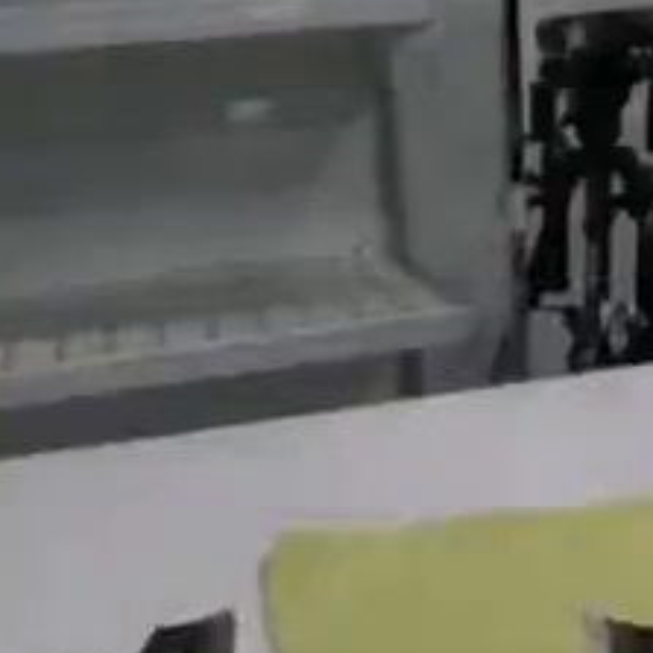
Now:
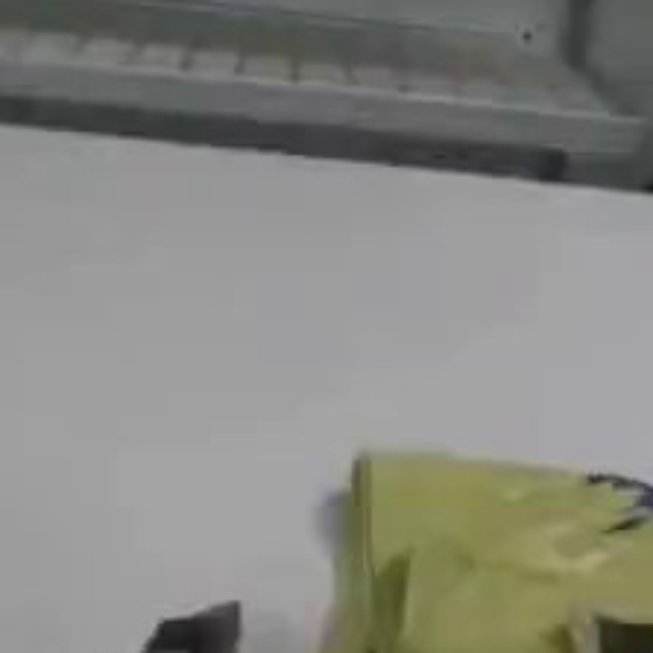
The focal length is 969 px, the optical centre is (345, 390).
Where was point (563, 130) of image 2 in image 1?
[407, 331]
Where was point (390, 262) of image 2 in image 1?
[283, 511]
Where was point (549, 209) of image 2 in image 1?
[404, 426]
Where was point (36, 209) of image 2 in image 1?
out of view
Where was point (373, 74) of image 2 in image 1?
[229, 322]
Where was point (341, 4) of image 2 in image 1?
[186, 261]
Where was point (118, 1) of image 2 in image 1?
out of view
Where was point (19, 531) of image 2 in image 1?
out of view
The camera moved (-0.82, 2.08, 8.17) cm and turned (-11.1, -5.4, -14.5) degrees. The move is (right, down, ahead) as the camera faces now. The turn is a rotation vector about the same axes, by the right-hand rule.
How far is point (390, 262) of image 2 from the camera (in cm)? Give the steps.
Same point in image 1: (283, 511)
Lens distortion: small
Corrected for the turn = (283, 511) rotated by (11.1, 5.4, 14.5) degrees = (369, 317)
Parallax in y = 317 − 262 = 55 px
Pixels from centre = 317 − 390 = -73 px
Depth = (focal length × move down − pixels from centre × move ahead) ÷ parallax = (969 × 2.08 − (-73) × 8.17) ÷ 55 = (2015.52 − (-596.41)) ÷ 55 = 2611.93 ÷ 55 = 47.5 cm
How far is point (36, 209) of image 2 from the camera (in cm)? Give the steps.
Same point in image 1: out of view, so can't triangulate
Depth by eye ≈ 48.5 cm
